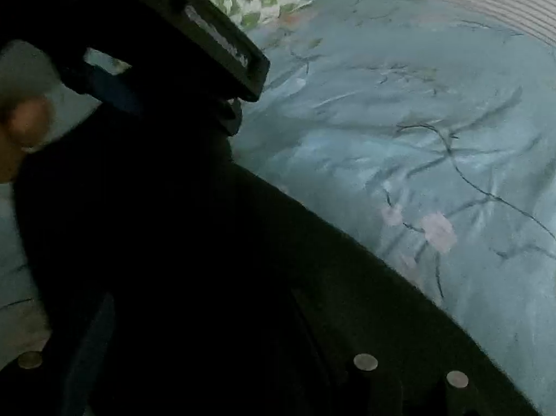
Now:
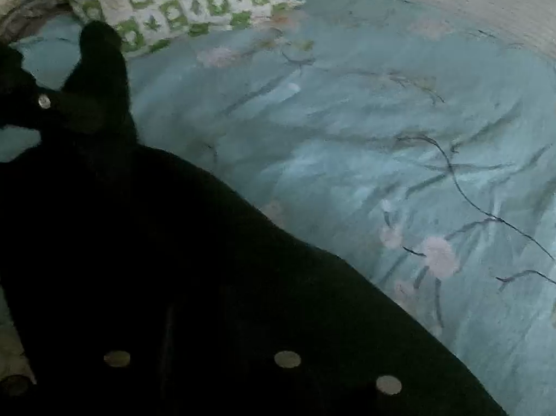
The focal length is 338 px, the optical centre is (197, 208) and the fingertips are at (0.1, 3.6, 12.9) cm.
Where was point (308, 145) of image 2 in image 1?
[314, 133]
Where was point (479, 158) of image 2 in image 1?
[478, 142]
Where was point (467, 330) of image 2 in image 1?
[467, 300]
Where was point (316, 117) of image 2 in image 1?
[322, 109]
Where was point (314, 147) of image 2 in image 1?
[319, 135]
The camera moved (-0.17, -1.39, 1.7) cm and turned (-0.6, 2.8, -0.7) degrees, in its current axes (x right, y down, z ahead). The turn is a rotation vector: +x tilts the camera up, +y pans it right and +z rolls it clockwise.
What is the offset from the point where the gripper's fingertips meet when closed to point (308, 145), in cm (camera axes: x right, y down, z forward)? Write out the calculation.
In image 1: (314, 133)
Lens distortion: too large to triangulate
Depth ≈ 24.3 cm
Right of the camera ≈ 8.4 cm
Down from the camera ≈ -4.8 cm
From the fingertips = (right, down, depth) − fingertips = (8.4, -4.8, 24.3) − (0.1, 3.6, 12.9) = (8.3, -8.4, 11.4) cm
Would closing now pinch that exact spot? no
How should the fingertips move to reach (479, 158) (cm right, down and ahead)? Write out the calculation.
In image 1: (478, 142)
Lens distortion: too large to triangulate
Depth ≈ 19.8 cm
Right of the camera ≈ 22.7 cm
Down from the camera ≈ -4.1 cm
From the fingertips = (right, down, depth) − fingertips = (22.7, -4.1, 19.8) − (0.1, 3.6, 12.9) = (22.6, -7.7, 6.9) cm
Would closing now pinch that exact spot? no
